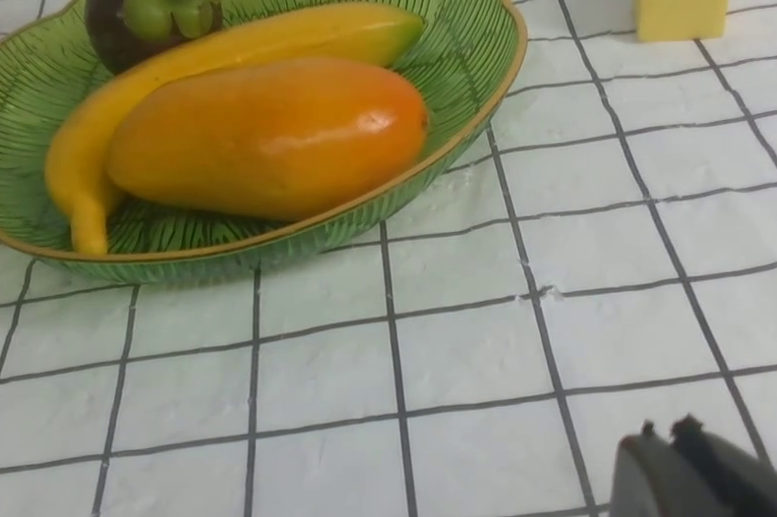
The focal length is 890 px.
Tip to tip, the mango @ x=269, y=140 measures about 12.1 cm.
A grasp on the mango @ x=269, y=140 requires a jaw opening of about 5.6 cm.
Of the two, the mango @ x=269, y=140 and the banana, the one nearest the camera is the mango.
